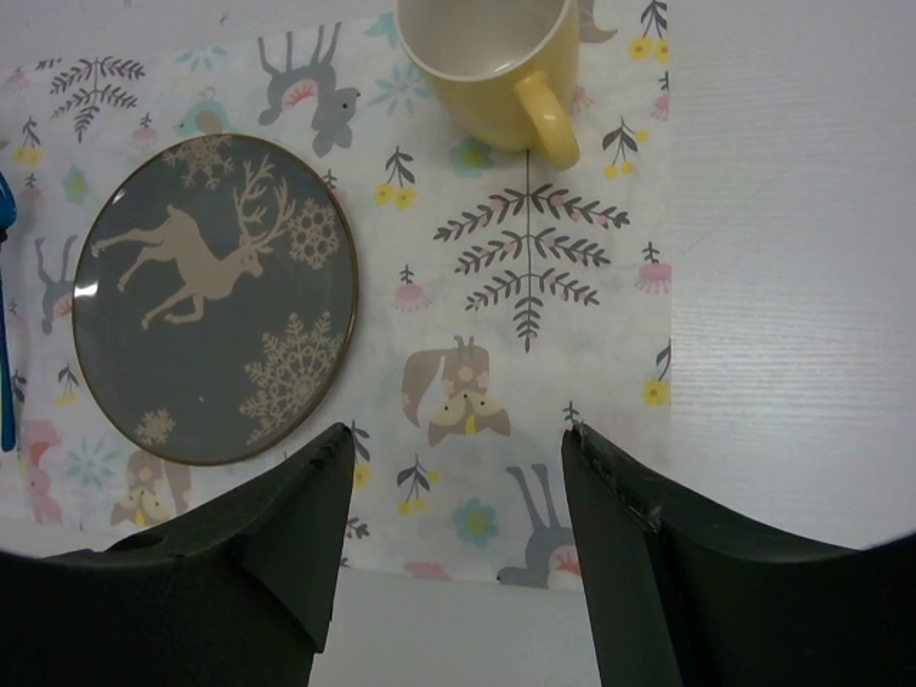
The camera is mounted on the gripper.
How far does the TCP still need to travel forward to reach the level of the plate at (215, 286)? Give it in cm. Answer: 19.7 cm forward.
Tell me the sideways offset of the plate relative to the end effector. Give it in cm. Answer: Roughly 16.2 cm left.
